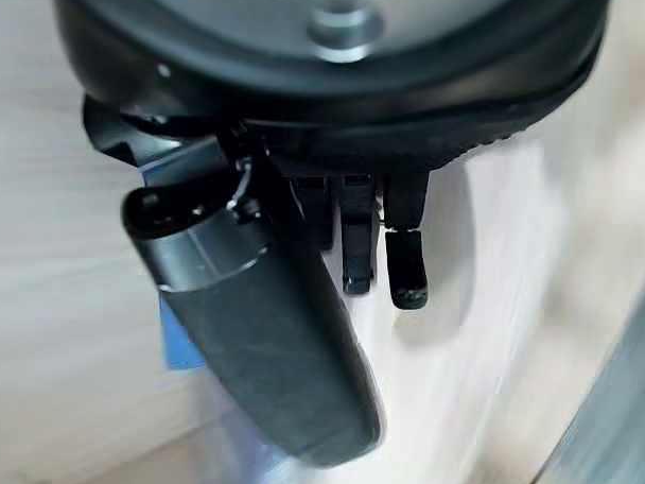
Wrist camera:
How long would a straight line from the point at (562, 189) to the point at (324, 442) be? Measure in millimetres. A rough figure will do. That's roughly 113mm.
Distance of the point at (562, 189) from camera < 230mm? Yes or no? yes
please estimate depth for the point at (278, 433)
Measure in millimetres. A rough figure will do. Somewhere near 69mm.
What's the straight distance from the point at (641, 34) over to the point at (488, 145)? Measure in millimetres. A rough figure will do. It comes to 71mm.
Please report the distance between the lens and the point at (324, 442). Measure in millimetres. A rough figure will do. Depth: 76mm.
In this picture, how far from the camera is the point at (641, 34)? Measure in millimetres. A rough figure will do. That's 120mm.
When you look at this picture and think about how far things are from the camera, which would you say is nearer, the point at (628, 106) or the point at (578, 74)? The point at (578, 74) is in front.
